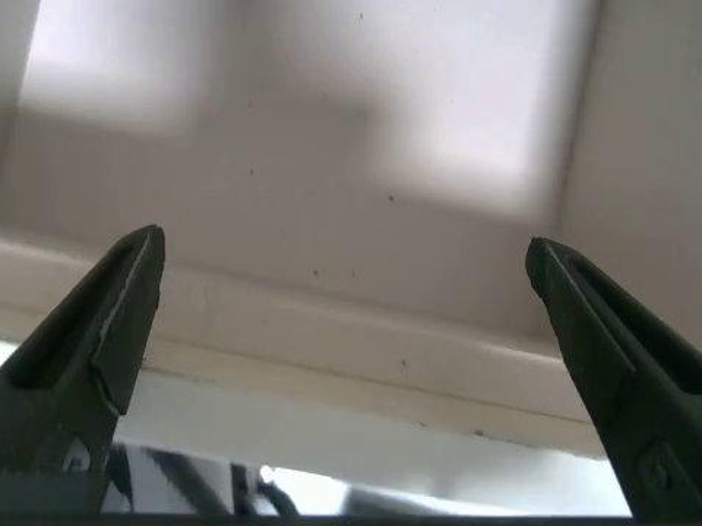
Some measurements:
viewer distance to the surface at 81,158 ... 25.4 centimeters.
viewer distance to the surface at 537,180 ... 29.4 centimeters.
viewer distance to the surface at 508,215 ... 29.2 centimeters.
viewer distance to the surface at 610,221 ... 25.0 centimeters.
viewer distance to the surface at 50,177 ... 25.2 centimeters.
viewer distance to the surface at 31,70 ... 25.0 centimeters.
